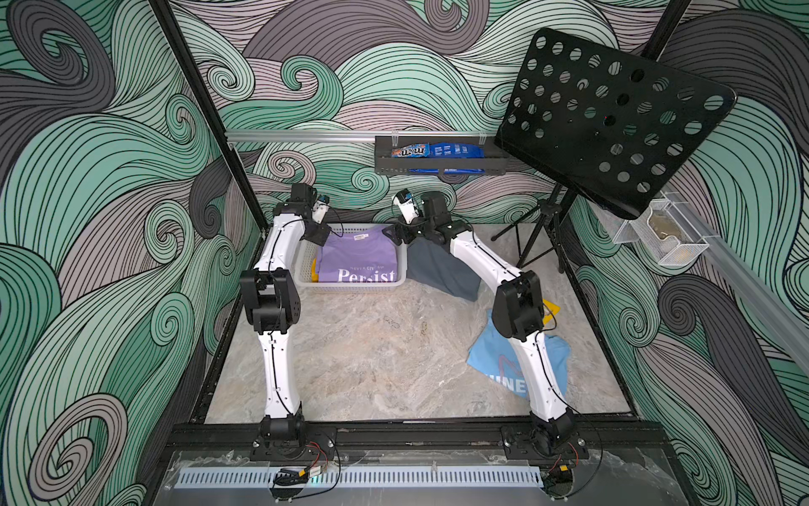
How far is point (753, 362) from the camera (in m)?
0.582
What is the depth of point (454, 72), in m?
0.846
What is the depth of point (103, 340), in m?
0.588
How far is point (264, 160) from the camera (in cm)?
105.8
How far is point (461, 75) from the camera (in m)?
0.850
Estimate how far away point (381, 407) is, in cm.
80.7
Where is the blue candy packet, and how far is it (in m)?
(449, 150), 0.937 m
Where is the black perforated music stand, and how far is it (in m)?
(593, 117), 0.660 m
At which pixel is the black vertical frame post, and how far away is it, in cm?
(181, 41), 76.6 cm
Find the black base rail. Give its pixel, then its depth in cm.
(312, 441), 74.0 cm
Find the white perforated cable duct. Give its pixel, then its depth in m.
(182, 477), 0.702 m
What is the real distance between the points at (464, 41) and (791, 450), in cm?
105.4
